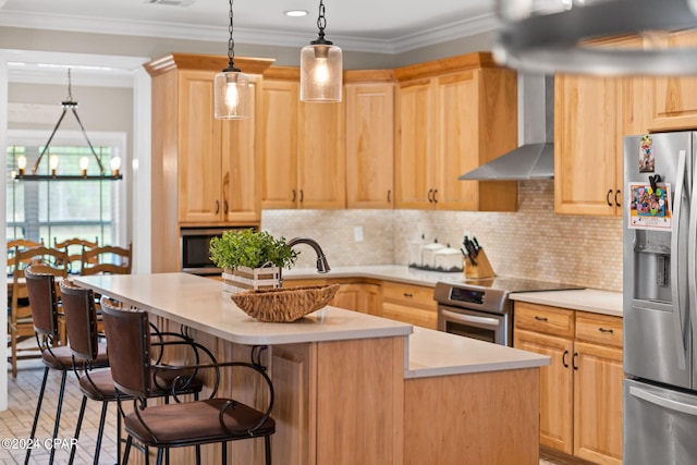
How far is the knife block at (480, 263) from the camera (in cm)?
582.8
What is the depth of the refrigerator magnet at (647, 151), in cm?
401.2
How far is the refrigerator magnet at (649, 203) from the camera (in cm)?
397.3
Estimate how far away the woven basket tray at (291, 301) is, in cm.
288.1
